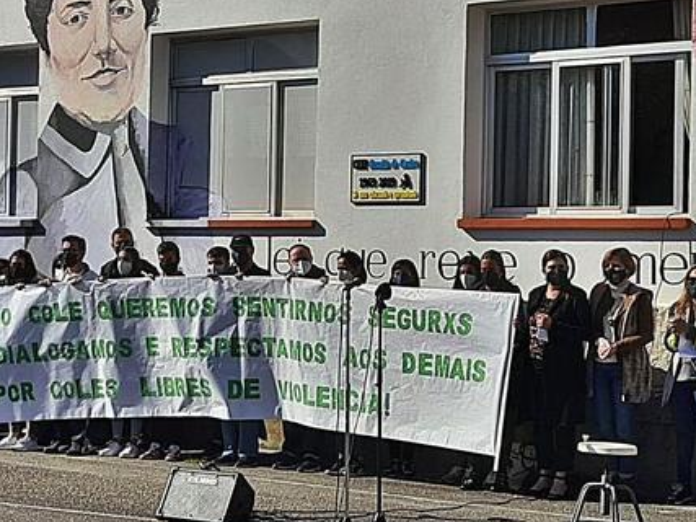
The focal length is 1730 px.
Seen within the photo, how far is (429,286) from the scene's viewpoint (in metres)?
15.5

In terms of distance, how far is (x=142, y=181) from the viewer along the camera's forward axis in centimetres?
1767

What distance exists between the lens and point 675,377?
43.6 ft

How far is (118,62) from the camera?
17.8 m

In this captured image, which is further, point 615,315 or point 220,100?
point 220,100

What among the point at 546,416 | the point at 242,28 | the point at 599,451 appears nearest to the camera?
the point at 599,451

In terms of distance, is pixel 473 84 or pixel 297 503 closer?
pixel 297 503

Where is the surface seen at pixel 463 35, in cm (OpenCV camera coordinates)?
(103, -201, 1540)

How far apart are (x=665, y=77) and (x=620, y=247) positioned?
1.53m

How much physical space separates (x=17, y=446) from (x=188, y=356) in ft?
6.98

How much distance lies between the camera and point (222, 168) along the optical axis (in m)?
17.5

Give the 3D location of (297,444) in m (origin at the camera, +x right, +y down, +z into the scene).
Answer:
(-0.44, 1.59, 14.92)

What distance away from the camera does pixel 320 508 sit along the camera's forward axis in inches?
494

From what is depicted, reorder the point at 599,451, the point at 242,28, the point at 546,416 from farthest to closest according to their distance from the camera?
the point at 242,28 → the point at 546,416 → the point at 599,451

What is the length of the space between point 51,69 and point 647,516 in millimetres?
8641

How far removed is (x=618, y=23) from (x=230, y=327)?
4240 millimetres

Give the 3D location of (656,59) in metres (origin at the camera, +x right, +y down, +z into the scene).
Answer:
(2.62, -1.71, 14.74)

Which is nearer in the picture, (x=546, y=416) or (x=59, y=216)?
(x=546, y=416)

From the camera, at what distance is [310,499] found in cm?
1296

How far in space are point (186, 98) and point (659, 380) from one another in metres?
6.40

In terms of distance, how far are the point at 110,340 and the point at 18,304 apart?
103 centimetres

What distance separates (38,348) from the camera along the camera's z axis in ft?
51.5

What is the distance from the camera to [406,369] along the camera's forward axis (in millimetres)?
13980
